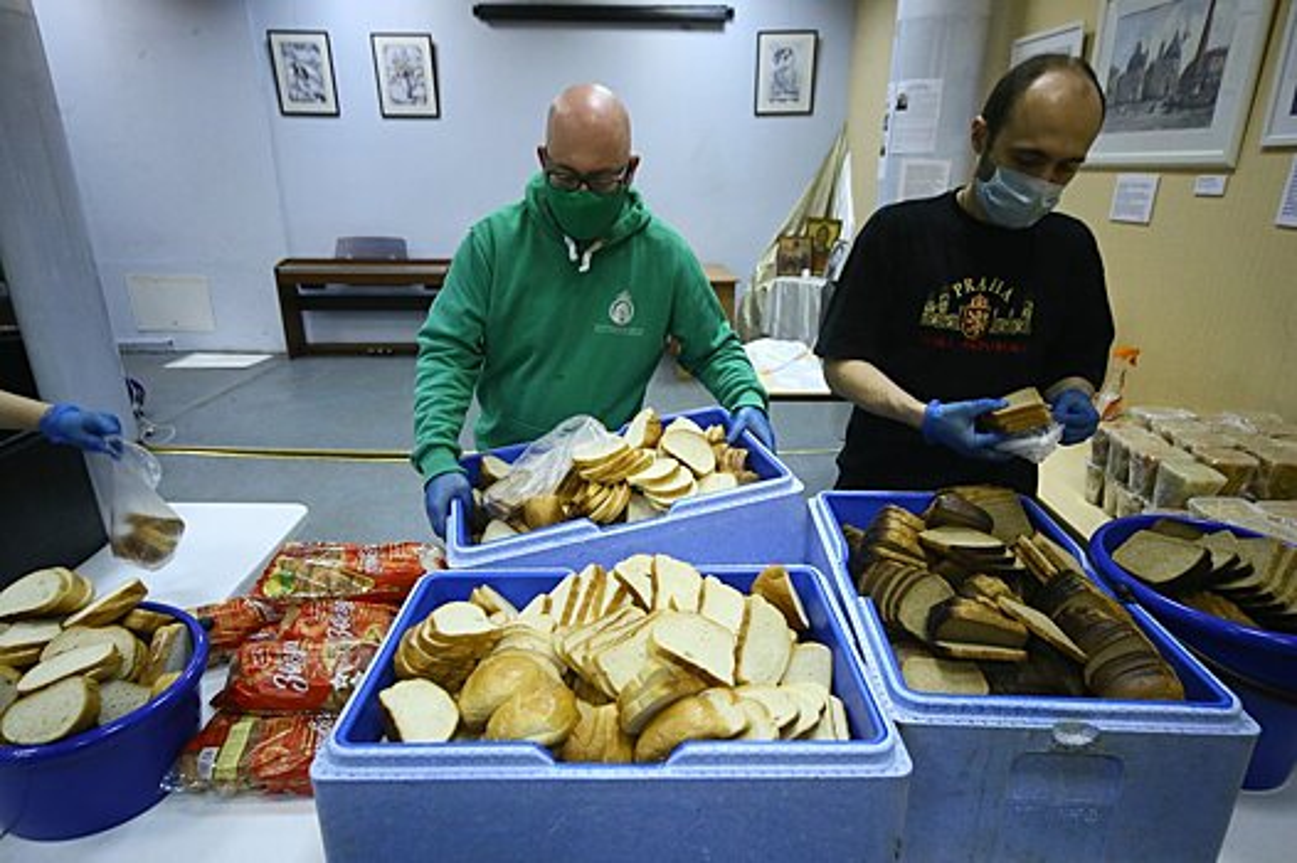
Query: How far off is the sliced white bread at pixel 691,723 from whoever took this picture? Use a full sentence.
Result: The distance between the lens and the sliced white bread at pixel 691,723 is 85 centimeters.
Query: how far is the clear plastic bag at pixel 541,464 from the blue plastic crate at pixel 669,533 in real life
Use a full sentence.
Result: The 3D distance between the blue plastic crate at pixel 669,533 and the clear plastic bag at pixel 541,464 comes to 28 centimeters.
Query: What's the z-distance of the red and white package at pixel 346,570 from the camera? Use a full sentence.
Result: The red and white package at pixel 346,570 has a depth from the camera of 130 centimeters.
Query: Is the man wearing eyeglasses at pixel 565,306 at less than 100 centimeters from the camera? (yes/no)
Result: no
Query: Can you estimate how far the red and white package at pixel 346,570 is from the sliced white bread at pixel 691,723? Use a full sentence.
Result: Measured point to point, the sliced white bread at pixel 691,723 and the red and white package at pixel 346,570 are 68 centimeters apart.
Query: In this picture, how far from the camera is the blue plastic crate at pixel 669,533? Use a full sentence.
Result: The blue plastic crate at pixel 669,533 is at a depth of 121 centimeters.
